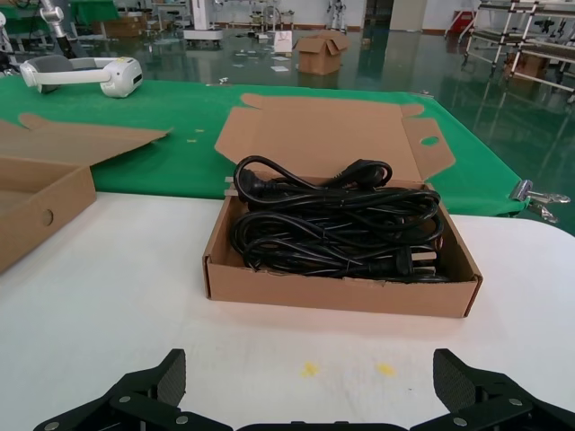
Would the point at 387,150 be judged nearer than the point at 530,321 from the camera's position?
No

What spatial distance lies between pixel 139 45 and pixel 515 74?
505.5 centimetres

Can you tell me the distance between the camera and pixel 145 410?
95 millimetres

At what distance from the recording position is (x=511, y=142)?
2.677 metres

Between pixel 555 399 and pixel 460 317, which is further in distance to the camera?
pixel 460 317

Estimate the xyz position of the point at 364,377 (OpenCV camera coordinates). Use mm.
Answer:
(59, 125, 273)

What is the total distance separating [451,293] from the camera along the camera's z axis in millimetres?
304

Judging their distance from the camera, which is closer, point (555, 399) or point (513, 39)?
point (555, 399)

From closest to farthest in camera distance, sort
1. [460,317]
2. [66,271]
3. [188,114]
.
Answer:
[460,317] < [66,271] < [188,114]

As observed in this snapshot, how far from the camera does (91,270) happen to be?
0.361 m

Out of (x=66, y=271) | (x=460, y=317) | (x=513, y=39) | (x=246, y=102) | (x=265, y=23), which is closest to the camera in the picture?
(x=460, y=317)

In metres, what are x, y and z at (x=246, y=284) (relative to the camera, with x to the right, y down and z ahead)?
(-0.038, 0.059, 0.312)

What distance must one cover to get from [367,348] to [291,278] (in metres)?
0.087

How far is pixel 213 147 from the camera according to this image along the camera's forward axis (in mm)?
605

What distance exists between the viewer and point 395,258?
32.1cm

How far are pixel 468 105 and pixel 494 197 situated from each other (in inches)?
130.88

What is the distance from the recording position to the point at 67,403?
24.7 centimetres

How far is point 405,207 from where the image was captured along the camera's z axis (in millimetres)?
356

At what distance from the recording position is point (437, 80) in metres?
4.007

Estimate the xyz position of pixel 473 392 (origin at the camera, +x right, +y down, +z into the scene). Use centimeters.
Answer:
(6.0, 5.8, 11.4)

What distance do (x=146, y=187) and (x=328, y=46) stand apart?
374.7cm

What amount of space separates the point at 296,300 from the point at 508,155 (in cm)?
272.4

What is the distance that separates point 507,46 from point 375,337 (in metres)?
5.271
